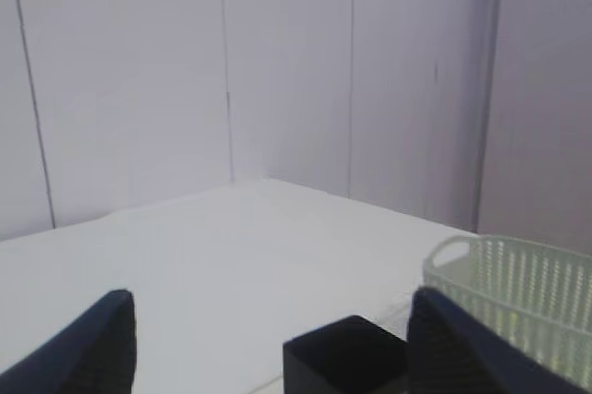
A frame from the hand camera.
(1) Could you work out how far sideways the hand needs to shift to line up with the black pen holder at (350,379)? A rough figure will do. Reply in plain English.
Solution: That's 0.05 meters right.
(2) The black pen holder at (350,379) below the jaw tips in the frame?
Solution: Yes.
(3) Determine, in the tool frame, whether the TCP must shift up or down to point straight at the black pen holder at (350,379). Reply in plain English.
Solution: Move down.
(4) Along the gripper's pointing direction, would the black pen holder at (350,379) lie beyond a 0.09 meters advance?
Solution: Yes.
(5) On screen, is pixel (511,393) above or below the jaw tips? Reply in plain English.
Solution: In the image, pixel (511,393) is below the jaw tips.
